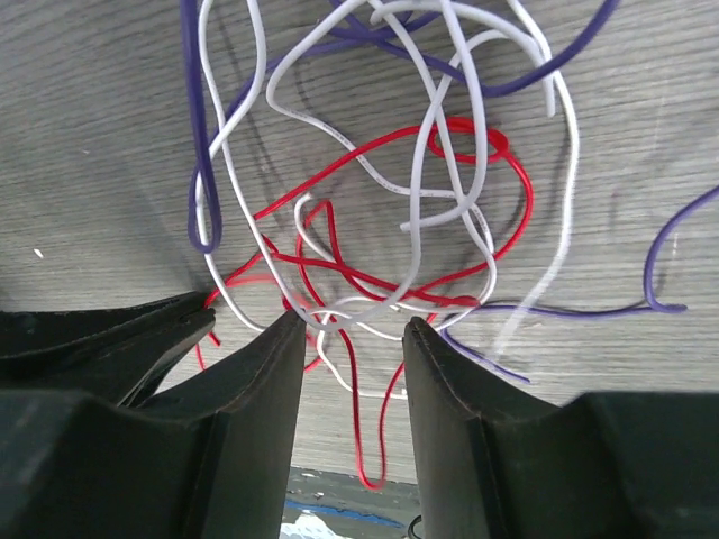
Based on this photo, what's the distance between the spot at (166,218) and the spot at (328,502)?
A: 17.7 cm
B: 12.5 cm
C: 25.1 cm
C: 25.1 cm
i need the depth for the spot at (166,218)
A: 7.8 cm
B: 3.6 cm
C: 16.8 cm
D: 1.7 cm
C: 16.8 cm
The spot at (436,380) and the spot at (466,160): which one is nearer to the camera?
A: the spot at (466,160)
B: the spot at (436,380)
B: the spot at (436,380)
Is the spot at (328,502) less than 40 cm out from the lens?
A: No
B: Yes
B: Yes
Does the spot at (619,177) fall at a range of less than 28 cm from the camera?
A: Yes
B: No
A: Yes
